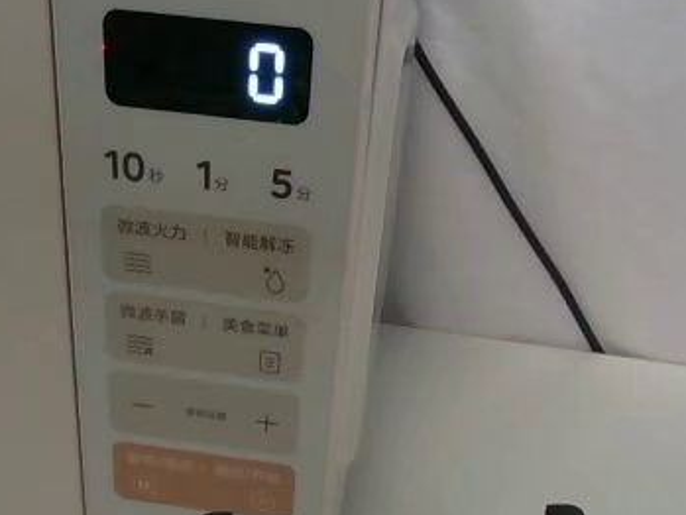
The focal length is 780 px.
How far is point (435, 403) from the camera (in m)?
0.460
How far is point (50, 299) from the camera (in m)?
0.225
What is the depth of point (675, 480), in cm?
41.5
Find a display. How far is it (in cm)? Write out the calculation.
Location: (211, 65)
Endpoints: (105, 56), (310, 78)
Size in the image = √((310 - 105)² + (78 - 56)²) = 206 px
Physical size ≈ 5.2 cm
Distance = focal length · physical size / size in the image = 780 · 5.2 / 206 = 19.7 cm
